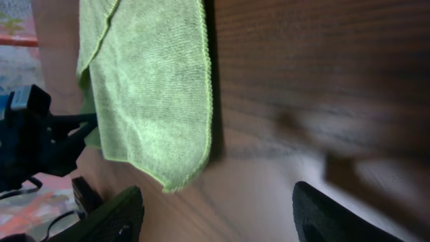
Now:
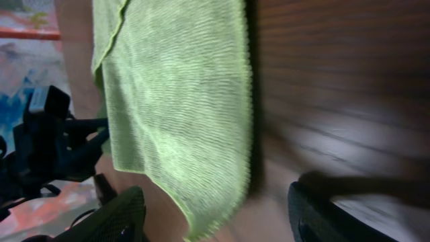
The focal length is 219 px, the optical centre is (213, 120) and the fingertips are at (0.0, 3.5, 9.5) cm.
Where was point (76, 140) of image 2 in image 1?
[59, 135]
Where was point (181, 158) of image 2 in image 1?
[160, 140]
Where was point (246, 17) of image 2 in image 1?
[206, 24]
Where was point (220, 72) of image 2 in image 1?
[190, 64]
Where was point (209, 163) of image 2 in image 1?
[183, 138]
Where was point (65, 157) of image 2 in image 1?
[49, 149]
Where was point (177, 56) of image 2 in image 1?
[157, 54]
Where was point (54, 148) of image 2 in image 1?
[38, 141]
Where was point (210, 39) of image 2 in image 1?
[183, 40]
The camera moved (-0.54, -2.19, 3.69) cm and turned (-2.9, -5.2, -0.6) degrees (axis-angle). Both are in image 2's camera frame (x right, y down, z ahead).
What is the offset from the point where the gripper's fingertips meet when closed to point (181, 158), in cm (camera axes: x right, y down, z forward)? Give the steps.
In image 1: (160, 140)
Lens distortion: small
With the camera's turn undone = (160, 140) rotated by (2.9, 5.2, 0.6) degrees = (181, 128)
Shift in y = 128 − 158 = -30 px
Pixels from centre = 128 − 120 = 8 px
Depth = (focal length × move down − pixels from centre × move ahead) ÷ shift = (219 × (-2.19) − 8 × 3.69) ÷ (-30) = (-479.61 − 29.52) ÷ (-30) = -509.13 ÷ (-30) = 17.0 cm
Right of the camera = (x − centre x) × depth ÷ focal length = (181 − 213) × 17.0 ÷ 219 = -2.5 cm
Down from the camera = (y − centre y) × depth ÷ focal length = (158 − 120) × 17.0 ÷ 219 = 2.9 cm
Offset = (right, down, depth) − fingertips = (-2.5, 2.9, 17.0) − (0.0, 3.5, 9.5) = (-2.5, -0.6, 7.5) cm
Between the fingers? no
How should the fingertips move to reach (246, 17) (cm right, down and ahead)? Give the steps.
In image 1: (206, 24)
Lens distortion: small
With the camera's turn undone = (206, 24) rotated by (2.9, 5.2, 0.6) degrees = (227, 10)
Shift in x = 227 − 246 = -19 px
Pixels from centre = 227 − 213 = 14 px
Depth = (focal length × move right − pixels from centre × move ahead) ÷ shift = (219 × (-0.54) − 14 × 3.69) ÷ (-19) = (-118.26 − 51.66) ÷ (-19) = -169.92 ÷ (-19) = 8.9 cm
Right of the camera = (x − centre x) × depth ÷ focal length = (246 − 213) × 8.9 ÷ 219 = 1.3 cm
Down from the camera = (y − centre y) × depth ÷ focal length = (17 − 120) × 8.9 ÷ 219 = -4.2 cm
Offset = (right, down, depth) − fingertips = (1.3, -4.2, 8.9) − (0.0, 3.5, 9.5) = (1.3, -7.7, -0.6) cm
Between the fingers? no
